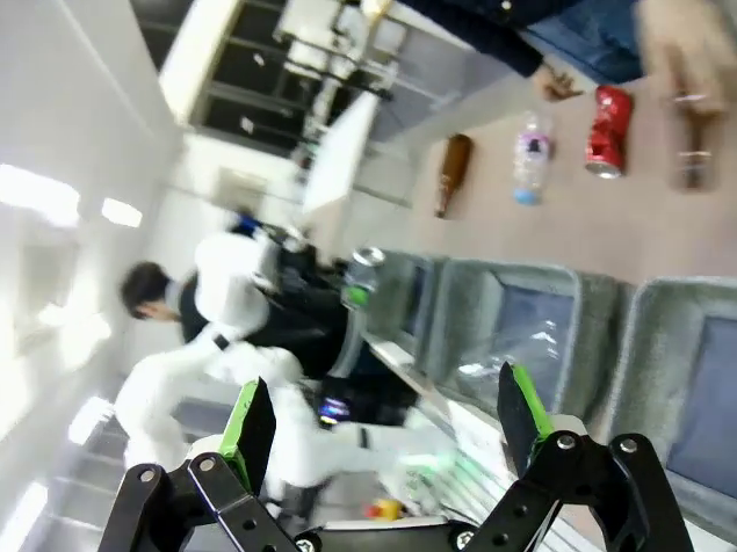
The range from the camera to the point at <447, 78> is 9.8 feet.
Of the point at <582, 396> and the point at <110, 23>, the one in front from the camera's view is the point at <582, 396>.
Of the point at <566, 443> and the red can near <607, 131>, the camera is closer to the point at <566, 443>.
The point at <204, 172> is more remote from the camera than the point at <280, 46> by 2.7 feet.
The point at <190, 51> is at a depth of 14.0 feet.
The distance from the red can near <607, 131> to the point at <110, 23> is 10.7 feet.
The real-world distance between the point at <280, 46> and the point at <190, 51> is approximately 3.7 feet.
